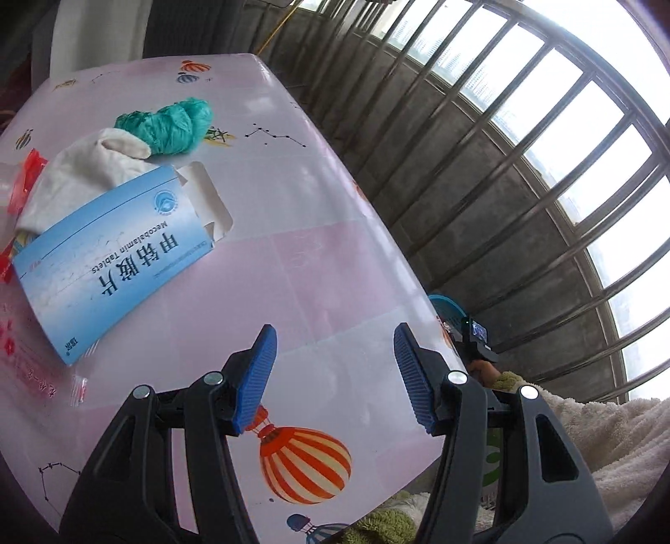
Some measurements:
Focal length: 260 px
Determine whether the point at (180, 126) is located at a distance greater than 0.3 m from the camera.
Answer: No
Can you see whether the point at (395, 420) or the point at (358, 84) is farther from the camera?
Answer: The point at (358, 84)
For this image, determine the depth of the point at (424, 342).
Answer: Around 0.222 m
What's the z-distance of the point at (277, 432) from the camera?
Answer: Around 0.138 m
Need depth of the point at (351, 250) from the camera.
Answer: Around 0.241 m
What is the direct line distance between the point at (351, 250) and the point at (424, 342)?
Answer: Around 0.111 m
